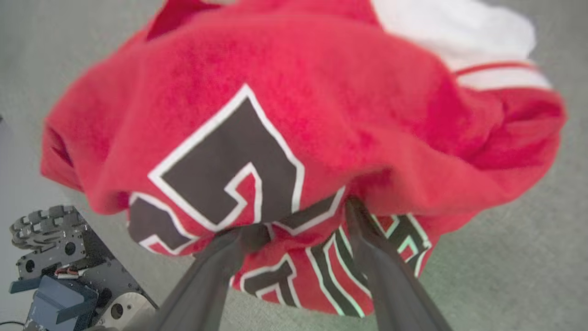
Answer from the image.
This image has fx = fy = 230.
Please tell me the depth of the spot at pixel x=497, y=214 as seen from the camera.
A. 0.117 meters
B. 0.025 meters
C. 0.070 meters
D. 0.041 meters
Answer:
A
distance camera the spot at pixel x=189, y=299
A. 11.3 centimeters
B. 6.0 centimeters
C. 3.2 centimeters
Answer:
B
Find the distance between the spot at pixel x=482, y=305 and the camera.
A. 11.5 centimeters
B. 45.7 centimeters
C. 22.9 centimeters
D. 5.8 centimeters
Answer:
A
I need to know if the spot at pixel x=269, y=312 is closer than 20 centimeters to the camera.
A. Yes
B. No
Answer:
A
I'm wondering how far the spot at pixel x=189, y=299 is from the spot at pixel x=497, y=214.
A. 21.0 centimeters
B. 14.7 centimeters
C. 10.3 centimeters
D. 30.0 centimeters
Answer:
B
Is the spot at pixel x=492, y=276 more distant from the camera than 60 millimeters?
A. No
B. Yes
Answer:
B
